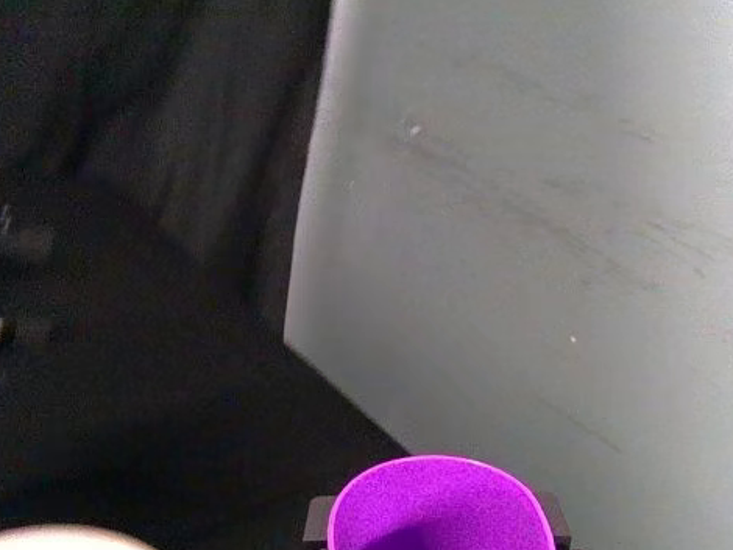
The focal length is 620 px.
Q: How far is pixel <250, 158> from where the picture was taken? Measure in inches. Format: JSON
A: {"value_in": 35.8}
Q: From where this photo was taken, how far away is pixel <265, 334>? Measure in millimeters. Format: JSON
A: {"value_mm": 604}
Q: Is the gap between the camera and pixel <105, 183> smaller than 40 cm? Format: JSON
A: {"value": false}
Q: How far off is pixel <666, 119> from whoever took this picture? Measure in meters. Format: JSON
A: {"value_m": 0.608}
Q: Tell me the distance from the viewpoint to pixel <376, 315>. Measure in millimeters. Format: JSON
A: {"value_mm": 922}
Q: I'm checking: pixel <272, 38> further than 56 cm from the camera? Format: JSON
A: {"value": true}
